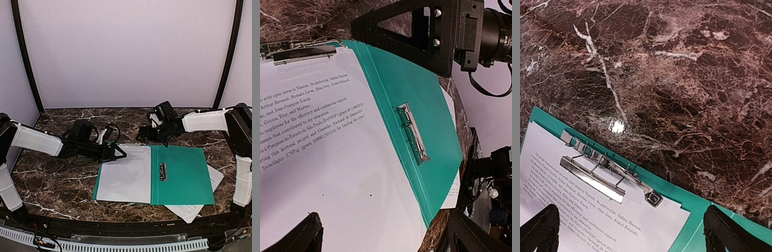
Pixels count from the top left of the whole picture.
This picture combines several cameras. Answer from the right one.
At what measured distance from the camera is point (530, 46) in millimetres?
243

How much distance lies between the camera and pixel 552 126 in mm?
192

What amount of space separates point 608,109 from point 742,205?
15.2 cm

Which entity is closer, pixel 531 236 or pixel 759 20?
pixel 531 236

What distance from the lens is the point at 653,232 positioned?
0.457 ft

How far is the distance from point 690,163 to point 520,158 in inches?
8.68

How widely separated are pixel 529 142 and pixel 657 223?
185 mm

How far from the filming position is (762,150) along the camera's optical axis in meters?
0.127

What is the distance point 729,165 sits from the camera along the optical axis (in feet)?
0.440

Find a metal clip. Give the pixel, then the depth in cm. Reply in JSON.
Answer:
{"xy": [595, 179], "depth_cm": 13.6}

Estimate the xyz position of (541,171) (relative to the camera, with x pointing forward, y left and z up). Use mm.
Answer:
(188, 126, -56)

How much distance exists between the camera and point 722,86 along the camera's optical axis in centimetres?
14.5

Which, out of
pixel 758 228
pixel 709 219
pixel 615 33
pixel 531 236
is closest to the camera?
pixel 531 236

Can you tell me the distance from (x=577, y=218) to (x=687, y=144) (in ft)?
0.443

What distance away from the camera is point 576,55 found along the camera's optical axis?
0.201 metres

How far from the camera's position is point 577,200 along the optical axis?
0.547ft

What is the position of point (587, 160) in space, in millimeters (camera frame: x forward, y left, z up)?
(167, 57, -34)

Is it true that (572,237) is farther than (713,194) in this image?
Yes
